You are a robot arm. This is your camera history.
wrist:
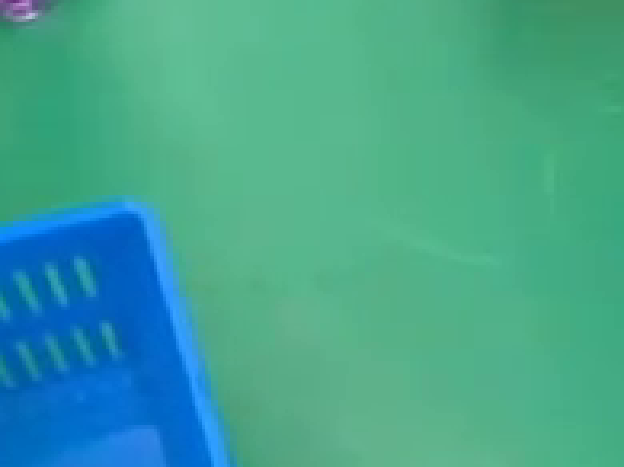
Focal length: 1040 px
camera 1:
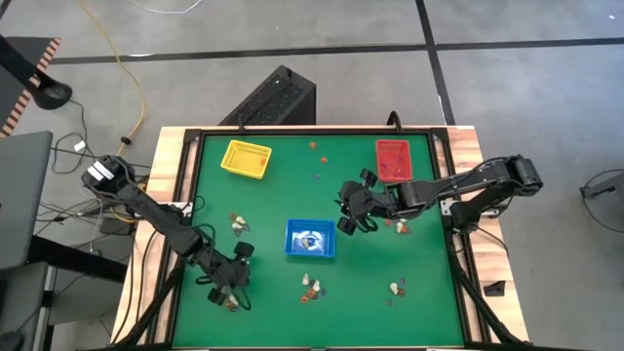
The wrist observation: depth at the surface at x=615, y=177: 34.7 cm
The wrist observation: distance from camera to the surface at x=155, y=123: 36.7 cm
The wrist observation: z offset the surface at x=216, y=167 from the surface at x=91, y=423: 5.5 cm
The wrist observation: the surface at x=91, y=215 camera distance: 26.8 cm
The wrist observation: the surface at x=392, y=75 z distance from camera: 37.7 cm
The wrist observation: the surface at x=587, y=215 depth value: 33.8 cm
